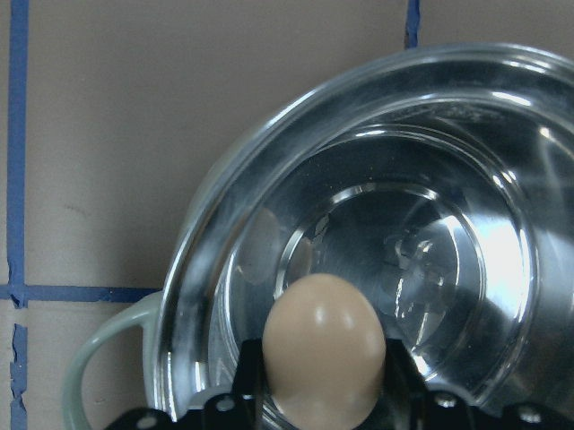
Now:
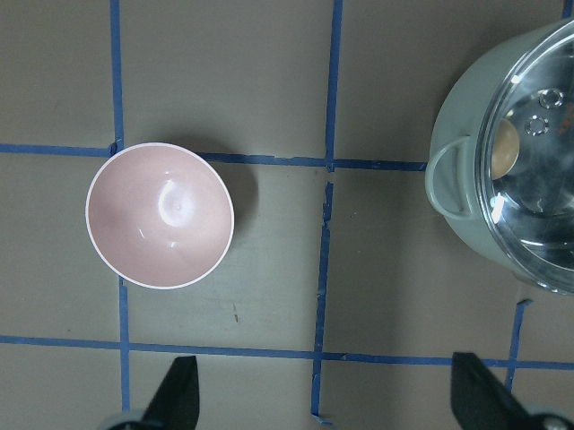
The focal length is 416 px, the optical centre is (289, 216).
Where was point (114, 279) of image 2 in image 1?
out of view
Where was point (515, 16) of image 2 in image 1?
[327, 61]
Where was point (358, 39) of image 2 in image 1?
[60, 82]
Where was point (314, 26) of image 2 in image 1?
out of view
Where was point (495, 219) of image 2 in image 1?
out of view
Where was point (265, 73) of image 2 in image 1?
out of view
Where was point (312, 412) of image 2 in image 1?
out of view
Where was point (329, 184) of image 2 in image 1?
[19, 328]
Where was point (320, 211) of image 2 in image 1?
[6, 377]
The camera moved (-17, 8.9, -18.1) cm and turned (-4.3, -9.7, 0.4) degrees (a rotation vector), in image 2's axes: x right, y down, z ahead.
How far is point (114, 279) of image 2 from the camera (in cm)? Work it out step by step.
In image 1: out of view, so can't triangulate
Estimated depth ≈ 50.0 cm
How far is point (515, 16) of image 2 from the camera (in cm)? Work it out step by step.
In image 1: (327, 61)
Lens distortion: small
Without the rotation = (327, 61) rotated by (4.3, 9.7, -0.4) degrees = (401, 18)
Parallax in x = 401 - 515 = -114 px
Pixels from centre = 401 - 289 = 112 px
Depth = (focal length * move right - pixels from centre * move ahead) / parallax = (416 * (-17) - 112 * (-18.1)) / (-114) = (-7072 - (-2027.2)) / (-114) = -5044.8 / (-114) = 44.3 cm
